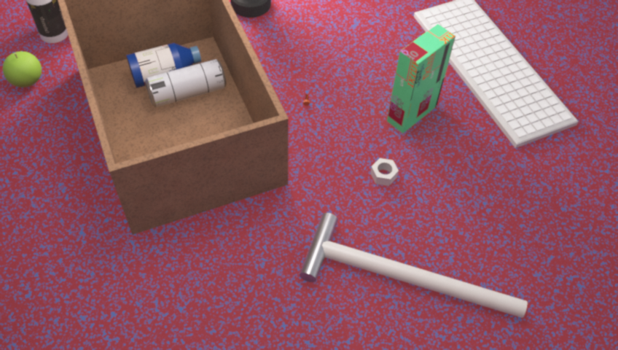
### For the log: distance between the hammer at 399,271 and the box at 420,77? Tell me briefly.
It comes to 31.2 centimeters.

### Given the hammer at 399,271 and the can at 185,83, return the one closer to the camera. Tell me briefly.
Pretty sure it's the hammer.

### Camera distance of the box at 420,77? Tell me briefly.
I'd estimate 109.8 centimeters.

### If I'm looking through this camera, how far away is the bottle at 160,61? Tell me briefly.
120.5 centimeters.

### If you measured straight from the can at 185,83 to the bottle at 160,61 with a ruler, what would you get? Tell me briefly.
It comes to 6.4 centimeters.

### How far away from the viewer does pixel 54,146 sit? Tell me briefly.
Roughly 116.3 centimeters from the viewpoint.

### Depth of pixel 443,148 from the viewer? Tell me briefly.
Estimated at 118.3 centimeters.

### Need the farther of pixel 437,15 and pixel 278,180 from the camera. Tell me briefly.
That would be pixel 437,15.

